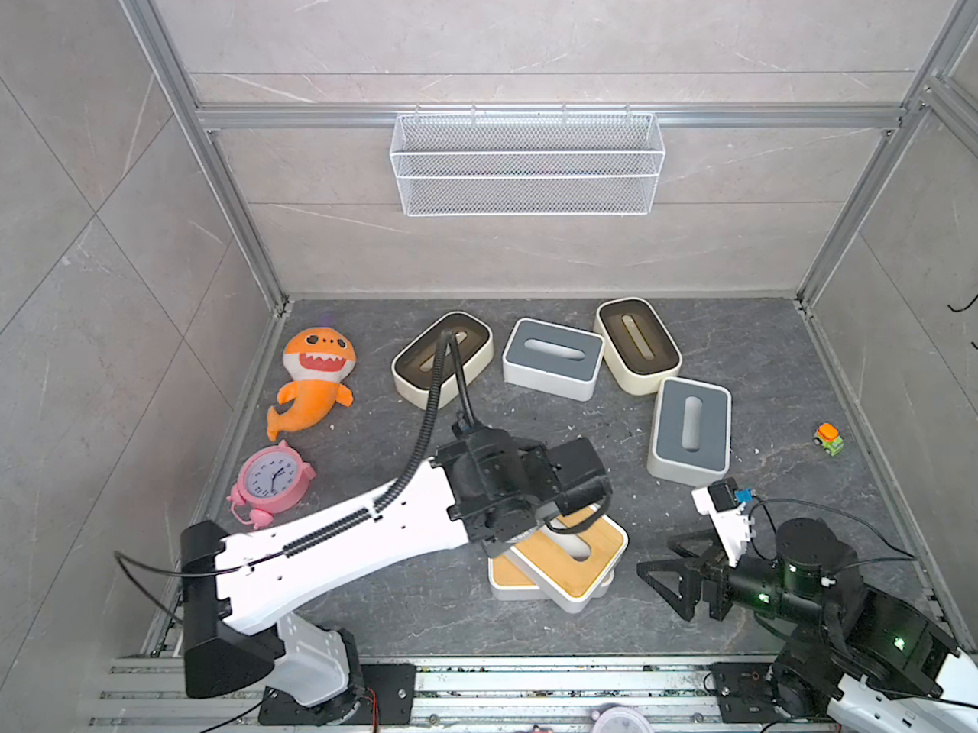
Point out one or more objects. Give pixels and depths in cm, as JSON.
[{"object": "white tissue box grey lid", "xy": [553, 359], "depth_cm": 105.6}, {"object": "cream tissue box brown lid", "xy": [641, 353], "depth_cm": 105.6}, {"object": "small green orange toy car", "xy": [829, 437], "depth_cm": 98.1}]
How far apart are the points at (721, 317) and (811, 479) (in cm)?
38.9
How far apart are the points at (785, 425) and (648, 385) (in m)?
0.264
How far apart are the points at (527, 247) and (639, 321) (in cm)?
28.1
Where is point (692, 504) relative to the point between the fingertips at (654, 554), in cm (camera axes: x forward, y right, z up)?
-5.1, 3.3, 7.9
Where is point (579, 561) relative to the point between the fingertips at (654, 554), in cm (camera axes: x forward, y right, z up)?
4.5, -9.1, -2.6
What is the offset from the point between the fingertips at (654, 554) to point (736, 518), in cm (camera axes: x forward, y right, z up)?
-6.7, 7.9, 6.8
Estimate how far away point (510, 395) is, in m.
1.066
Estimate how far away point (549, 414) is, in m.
1.046
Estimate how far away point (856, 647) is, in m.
0.533
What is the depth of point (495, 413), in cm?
104.4
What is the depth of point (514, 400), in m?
1.062
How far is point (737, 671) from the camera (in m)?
0.765
